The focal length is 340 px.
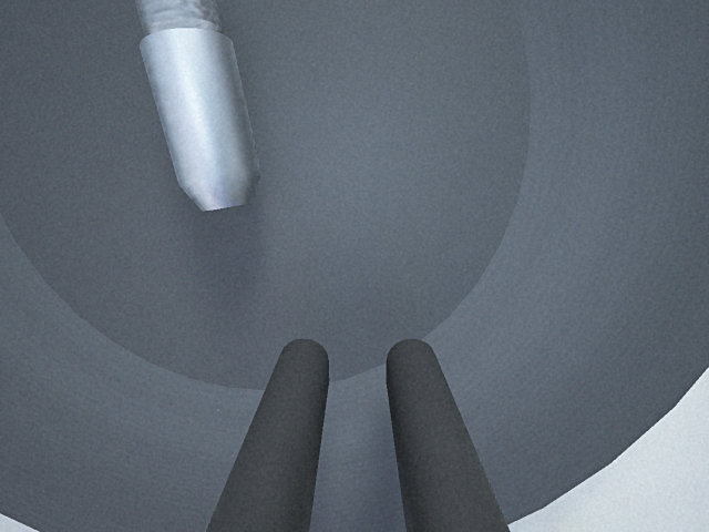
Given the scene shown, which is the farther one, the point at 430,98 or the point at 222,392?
the point at 222,392

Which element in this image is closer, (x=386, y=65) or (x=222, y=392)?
(x=386, y=65)

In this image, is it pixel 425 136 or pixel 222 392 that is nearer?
pixel 425 136

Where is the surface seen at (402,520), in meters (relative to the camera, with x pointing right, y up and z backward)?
(0.015, -0.081, -0.110)

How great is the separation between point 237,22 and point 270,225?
0.171ft

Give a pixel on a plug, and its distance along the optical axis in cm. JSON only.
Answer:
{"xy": [199, 101], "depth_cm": 7.4}

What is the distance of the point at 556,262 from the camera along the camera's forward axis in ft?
0.32

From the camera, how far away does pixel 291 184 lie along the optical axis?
0.10 metres

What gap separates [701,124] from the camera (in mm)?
81

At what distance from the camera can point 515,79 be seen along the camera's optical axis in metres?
0.09

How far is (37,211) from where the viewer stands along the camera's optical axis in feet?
0.33

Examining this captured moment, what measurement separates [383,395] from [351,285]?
0.04 meters

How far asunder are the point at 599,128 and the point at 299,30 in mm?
81

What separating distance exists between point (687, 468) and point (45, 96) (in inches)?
9.58

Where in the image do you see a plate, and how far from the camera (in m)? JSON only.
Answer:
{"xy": [353, 242], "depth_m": 0.102}

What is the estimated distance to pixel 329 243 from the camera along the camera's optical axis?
0.336ft

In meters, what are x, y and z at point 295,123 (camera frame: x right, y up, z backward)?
(-0.016, 0.039, -0.094)

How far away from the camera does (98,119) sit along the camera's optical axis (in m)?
0.09

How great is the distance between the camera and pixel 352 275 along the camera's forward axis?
10.5 centimetres
